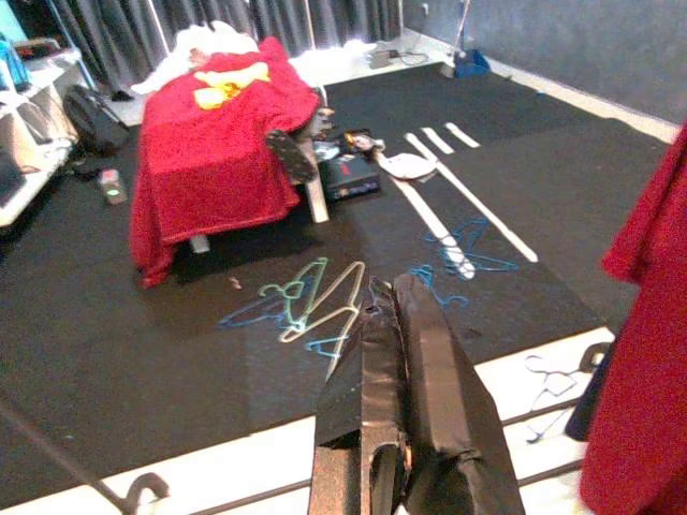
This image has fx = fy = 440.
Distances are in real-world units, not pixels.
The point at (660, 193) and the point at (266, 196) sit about 1.0 m from each other.
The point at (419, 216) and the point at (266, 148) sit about 0.6 m from each other.
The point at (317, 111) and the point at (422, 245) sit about 0.5 m from each other.
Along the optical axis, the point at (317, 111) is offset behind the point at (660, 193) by 0.9 m.
